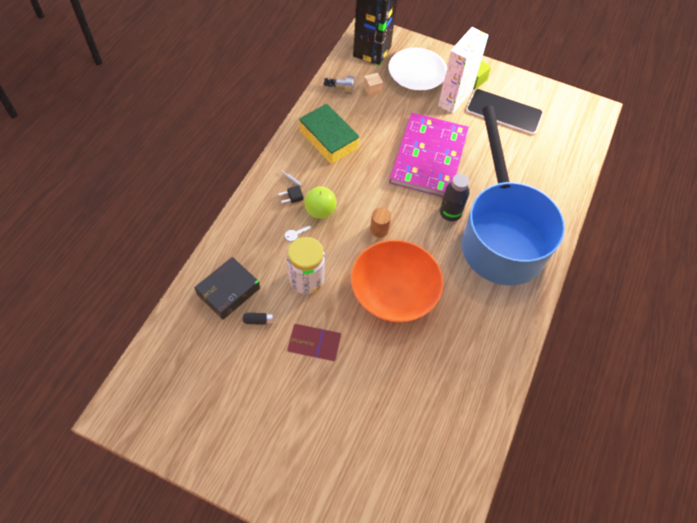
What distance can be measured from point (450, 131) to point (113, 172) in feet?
4.485

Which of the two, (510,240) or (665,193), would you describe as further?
(665,193)

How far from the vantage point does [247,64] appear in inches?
98.98

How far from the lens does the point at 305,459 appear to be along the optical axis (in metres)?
1.010

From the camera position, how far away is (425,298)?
114.3cm

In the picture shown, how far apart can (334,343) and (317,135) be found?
44.0cm

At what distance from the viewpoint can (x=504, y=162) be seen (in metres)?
1.197

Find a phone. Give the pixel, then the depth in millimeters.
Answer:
(506, 112), 1386 millimeters

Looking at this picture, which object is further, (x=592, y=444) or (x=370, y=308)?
(x=592, y=444)

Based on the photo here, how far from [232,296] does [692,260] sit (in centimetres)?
171.4

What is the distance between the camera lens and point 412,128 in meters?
1.341

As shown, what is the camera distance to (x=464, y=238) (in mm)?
1191

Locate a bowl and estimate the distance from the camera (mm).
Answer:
[396,281], 1172 mm

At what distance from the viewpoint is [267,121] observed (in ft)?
7.785

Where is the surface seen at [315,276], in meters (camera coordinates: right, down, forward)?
(-0.057, 0.026, 1.103)

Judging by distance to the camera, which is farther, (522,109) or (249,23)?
(249,23)

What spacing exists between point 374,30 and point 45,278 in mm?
1321

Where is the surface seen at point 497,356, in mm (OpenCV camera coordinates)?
(261, 167, 1110)

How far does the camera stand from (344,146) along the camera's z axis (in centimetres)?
128.5
